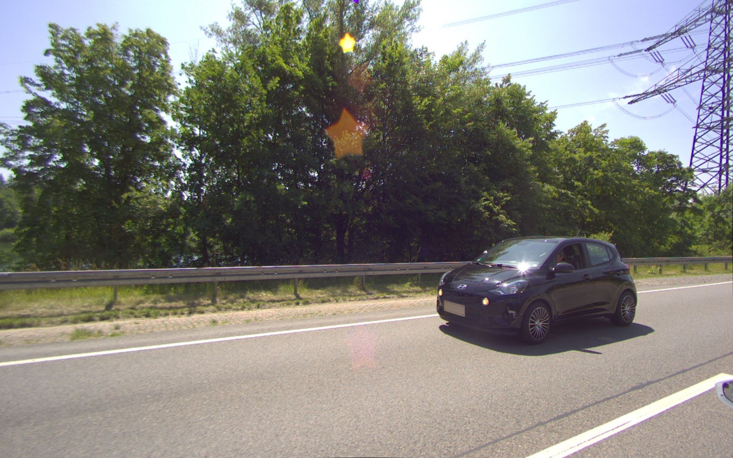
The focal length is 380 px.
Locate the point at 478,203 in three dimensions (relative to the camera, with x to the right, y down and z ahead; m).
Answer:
(4.69, -1.16, 16.12)

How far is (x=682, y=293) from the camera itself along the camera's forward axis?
32.3ft

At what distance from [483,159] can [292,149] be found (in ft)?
35.0

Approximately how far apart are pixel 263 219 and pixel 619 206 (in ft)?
81.5

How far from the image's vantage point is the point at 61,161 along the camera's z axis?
14.2 meters

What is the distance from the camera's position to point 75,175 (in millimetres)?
12147

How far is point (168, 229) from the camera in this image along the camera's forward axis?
36.0ft

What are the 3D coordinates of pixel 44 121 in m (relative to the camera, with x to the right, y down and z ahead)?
(-11.66, -3.82, 13.50)

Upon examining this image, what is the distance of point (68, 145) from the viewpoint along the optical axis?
1233cm

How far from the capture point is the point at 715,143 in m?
62.5

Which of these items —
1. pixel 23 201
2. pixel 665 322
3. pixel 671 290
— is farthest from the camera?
pixel 23 201

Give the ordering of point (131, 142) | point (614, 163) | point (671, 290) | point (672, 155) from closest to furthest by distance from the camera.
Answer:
point (671, 290) → point (131, 142) → point (614, 163) → point (672, 155)

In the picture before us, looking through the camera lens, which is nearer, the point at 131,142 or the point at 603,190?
the point at 131,142

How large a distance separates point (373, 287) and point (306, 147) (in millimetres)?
8132

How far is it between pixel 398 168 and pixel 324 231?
490 centimetres

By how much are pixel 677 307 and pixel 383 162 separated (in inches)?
454

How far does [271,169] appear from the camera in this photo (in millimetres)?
12143

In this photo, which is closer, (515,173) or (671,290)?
(671,290)

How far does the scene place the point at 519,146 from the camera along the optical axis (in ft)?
62.5

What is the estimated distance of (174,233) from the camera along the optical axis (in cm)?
1252

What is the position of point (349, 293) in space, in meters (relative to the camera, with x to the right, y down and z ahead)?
(-0.52, 1.56, 9.94)

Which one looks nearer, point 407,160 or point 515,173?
point 407,160

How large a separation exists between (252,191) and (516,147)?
13489 mm
